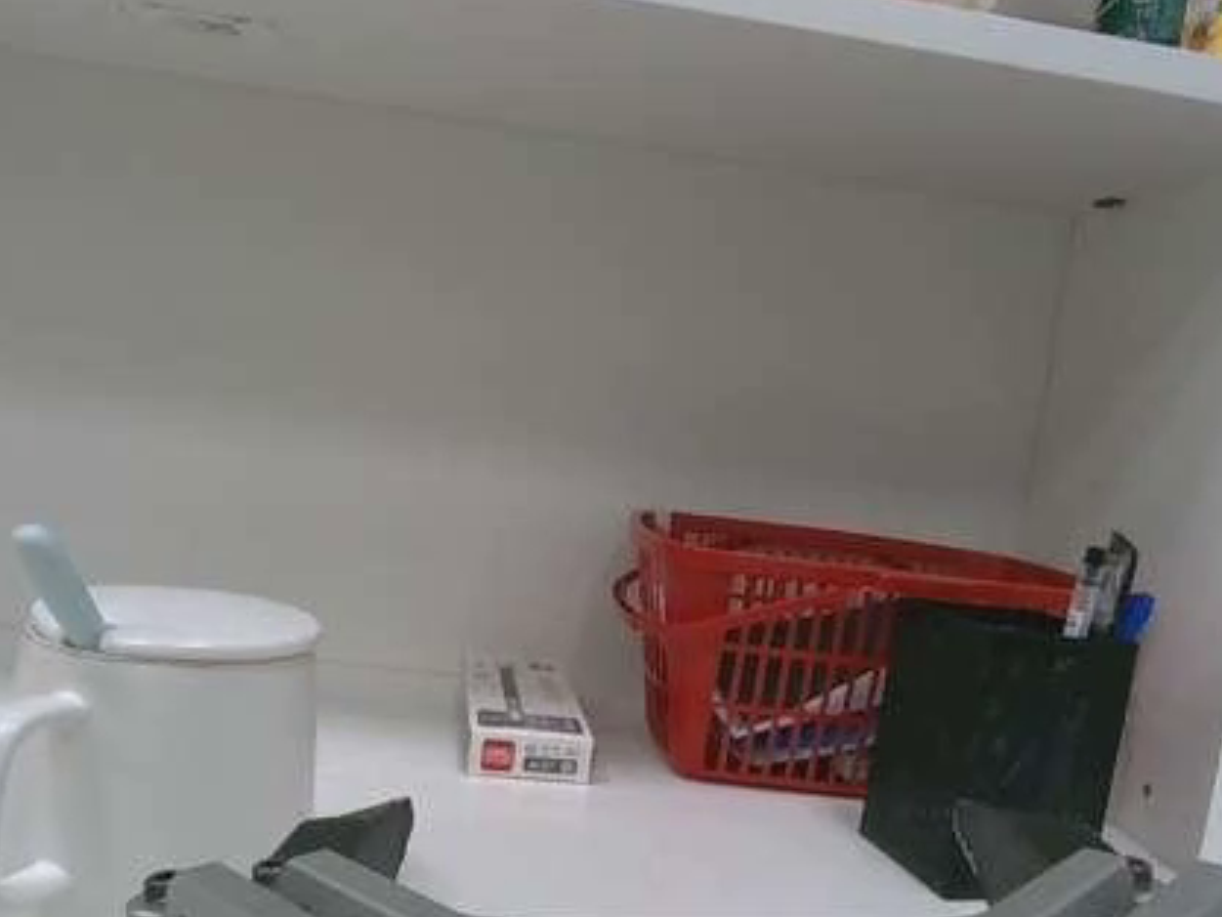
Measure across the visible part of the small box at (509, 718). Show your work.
True size ≈ 5.8 cm
Endpoints: (467, 716), (587, 724)
Apparent size = √((587 - 467)² + (724 - 716)²) = 120 px
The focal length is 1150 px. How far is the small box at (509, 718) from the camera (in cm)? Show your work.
Distance from the camera = focal length × true size / apparent size = 1150 × 5.8 / 120 = 55.6 cm
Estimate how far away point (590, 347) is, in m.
0.683
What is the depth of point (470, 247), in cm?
66.9
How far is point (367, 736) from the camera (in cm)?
56.2
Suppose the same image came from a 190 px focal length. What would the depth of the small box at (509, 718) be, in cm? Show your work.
Distance from the camera = focal length × true size / apparent size = 190 × 5.8 / 120 = 9.2 cm
